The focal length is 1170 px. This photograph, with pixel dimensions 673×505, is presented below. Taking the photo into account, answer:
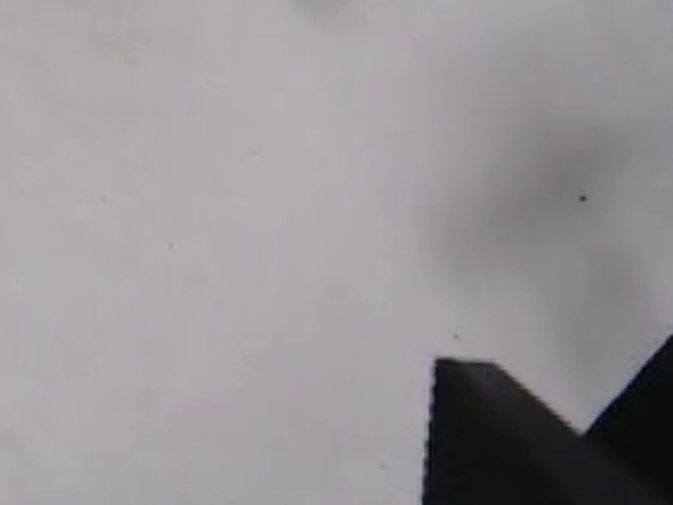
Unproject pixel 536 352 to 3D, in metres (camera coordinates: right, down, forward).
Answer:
(0.076, 0.037, 0.474)

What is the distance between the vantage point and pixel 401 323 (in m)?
0.44

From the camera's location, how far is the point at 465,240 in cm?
46.8

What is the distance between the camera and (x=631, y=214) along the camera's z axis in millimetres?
528

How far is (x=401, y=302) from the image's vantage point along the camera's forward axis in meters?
0.44

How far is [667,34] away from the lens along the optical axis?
578 millimetres

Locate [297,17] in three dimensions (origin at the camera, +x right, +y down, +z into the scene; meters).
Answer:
(-0.014, -0.091, 0.448)

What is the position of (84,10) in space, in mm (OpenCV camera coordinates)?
(-87, -83, 393)

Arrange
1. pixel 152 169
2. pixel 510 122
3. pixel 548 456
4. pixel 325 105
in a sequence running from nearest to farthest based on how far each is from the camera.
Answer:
pixel 548 456, pixel 152 169, pixel 325 105, pixel 510 122

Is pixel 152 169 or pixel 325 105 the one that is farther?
pixel 325 105

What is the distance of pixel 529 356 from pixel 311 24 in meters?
0.15

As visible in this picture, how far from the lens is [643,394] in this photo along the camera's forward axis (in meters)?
0.50

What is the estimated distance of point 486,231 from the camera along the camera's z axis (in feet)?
1.56

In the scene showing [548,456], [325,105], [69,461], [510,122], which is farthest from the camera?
[510,122]

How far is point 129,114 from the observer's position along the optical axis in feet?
1.29

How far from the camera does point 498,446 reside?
0.333ft

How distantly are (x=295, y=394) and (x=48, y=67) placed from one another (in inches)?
5.43

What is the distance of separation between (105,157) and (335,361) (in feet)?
0.35

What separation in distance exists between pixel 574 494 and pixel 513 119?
41.9 cm

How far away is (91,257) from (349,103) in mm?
131

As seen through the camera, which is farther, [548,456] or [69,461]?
[69,461]

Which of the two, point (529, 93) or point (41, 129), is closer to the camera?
point (41, 129)

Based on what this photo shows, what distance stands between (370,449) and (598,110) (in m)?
0.20
